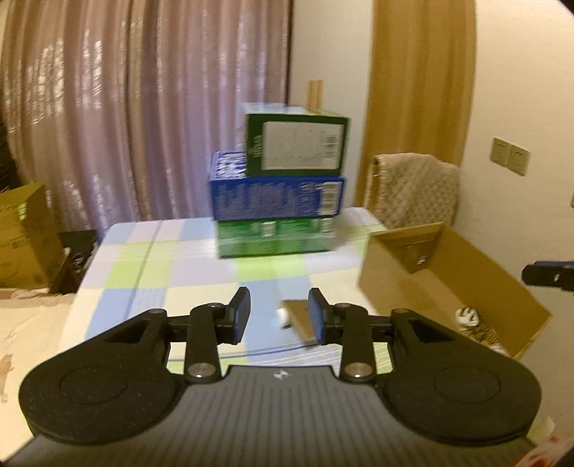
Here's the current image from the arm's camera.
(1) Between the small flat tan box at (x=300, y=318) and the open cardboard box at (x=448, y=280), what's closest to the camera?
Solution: the small flat tan box
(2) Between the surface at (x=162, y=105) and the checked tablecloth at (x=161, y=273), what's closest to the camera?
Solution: the checked tablecloth at (x=161, y=273)
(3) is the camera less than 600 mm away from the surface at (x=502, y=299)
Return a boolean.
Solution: true
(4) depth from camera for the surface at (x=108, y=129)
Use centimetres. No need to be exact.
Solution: 120 cm or so.
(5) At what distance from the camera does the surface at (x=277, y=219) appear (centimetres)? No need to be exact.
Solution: About 57 cm.
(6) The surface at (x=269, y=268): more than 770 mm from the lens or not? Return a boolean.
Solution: false
